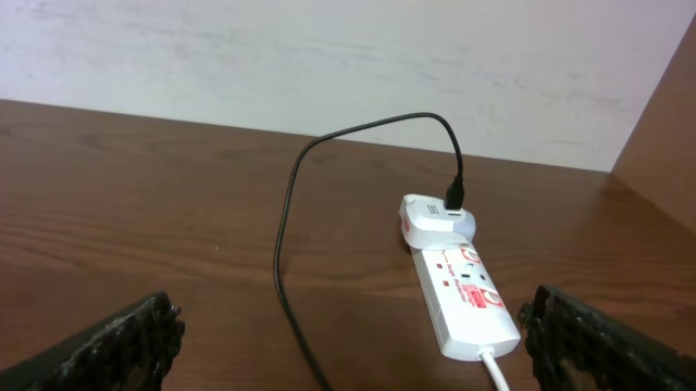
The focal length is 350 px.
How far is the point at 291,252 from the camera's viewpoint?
35.5 cm

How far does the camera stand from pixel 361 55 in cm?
55.4

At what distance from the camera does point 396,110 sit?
60.2cm

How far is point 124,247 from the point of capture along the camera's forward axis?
332 millimetres

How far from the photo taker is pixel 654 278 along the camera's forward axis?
1.310 ft

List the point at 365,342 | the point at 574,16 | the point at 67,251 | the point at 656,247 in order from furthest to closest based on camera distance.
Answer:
the point at 574,16 > the point at 656,247 > the point at 67,251 > the point at 365,342

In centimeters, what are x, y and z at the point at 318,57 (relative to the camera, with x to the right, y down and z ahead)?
(-4.2, -21.5, 55.2)

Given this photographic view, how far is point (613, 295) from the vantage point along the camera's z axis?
365mm

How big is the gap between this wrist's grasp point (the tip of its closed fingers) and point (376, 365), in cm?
19.2

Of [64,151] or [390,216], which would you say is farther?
[64,151]

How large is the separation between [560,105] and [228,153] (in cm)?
56.1

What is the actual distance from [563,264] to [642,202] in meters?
0.30

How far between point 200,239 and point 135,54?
0.37 metres

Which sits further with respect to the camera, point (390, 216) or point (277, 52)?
point (277, 52)

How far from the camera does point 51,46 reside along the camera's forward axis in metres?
0.53

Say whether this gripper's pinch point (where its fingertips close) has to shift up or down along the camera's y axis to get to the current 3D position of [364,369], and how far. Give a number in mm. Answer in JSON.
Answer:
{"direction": "down", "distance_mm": 94}

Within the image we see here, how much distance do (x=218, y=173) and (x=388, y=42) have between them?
1.060 ft

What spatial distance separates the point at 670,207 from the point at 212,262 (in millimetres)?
679

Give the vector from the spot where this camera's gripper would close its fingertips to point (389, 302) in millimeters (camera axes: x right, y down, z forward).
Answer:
(40, 62, 220)

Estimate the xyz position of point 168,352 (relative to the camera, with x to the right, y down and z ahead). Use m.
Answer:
(-0.045, 0.041, 0.090)

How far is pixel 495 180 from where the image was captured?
56.2 centimetres

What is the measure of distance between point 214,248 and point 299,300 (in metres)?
0.10

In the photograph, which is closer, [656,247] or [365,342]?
[365,342]

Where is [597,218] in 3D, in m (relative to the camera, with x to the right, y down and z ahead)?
(0.362, 0.036, 0.501)

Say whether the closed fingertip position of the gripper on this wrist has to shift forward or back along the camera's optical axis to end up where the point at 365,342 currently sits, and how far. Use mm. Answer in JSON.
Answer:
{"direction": "forward", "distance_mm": 182}

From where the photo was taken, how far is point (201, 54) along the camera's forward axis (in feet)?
1.78

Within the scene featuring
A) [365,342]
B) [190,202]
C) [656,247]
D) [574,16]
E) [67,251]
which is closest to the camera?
[365,342]
